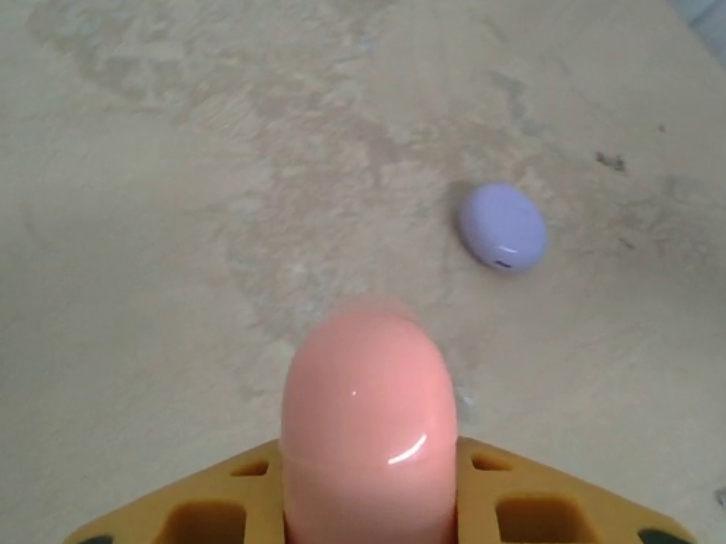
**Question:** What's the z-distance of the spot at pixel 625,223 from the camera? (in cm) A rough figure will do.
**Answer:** 38 centimetres.

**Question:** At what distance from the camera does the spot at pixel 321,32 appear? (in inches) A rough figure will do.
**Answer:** 13 inches.

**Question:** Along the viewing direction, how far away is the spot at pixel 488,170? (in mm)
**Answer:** 336 millimetres.

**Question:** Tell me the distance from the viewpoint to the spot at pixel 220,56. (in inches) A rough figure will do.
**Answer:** 11 inches.

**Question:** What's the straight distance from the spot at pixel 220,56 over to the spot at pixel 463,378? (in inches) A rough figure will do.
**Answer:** 8 inches.

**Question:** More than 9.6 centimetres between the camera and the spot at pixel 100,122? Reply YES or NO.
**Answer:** YES.

